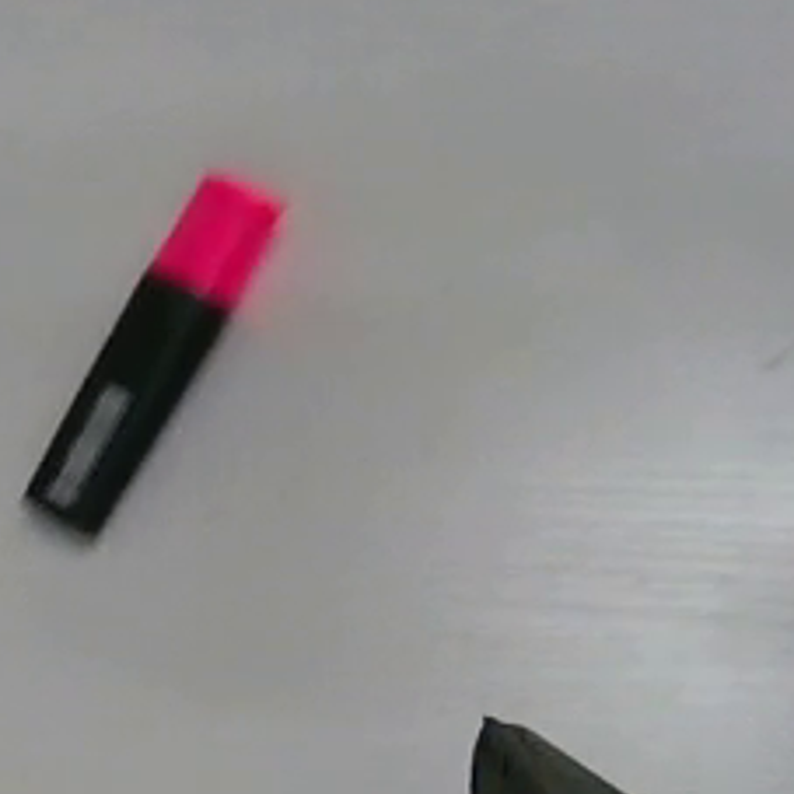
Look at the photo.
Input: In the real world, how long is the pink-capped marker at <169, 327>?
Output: 4.1 inches
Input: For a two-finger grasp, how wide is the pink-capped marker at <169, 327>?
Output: 1.0 inches
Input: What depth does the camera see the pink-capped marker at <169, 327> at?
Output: 14.6 inches
